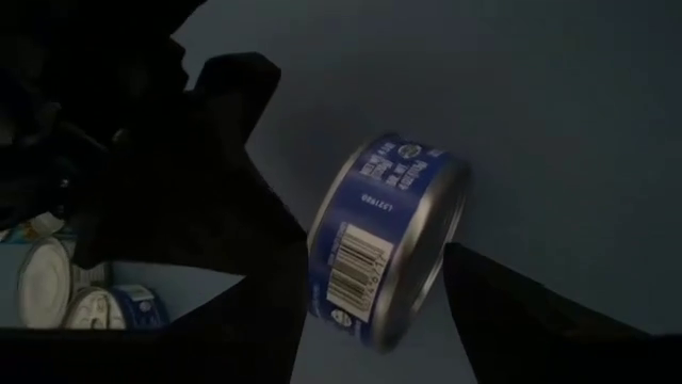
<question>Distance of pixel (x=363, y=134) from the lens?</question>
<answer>About 21.1 cm</answer>
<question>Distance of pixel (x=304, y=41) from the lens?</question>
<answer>About 24.1 cm</answer>
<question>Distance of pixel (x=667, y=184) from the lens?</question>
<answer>About 14.6 cm</answer>
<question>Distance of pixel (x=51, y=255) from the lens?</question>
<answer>About 28.1 cm</answer>
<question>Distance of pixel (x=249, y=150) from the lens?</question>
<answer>About 24.8 cm</answer>
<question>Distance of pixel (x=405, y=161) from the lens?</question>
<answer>About 12.2 cm</answer>
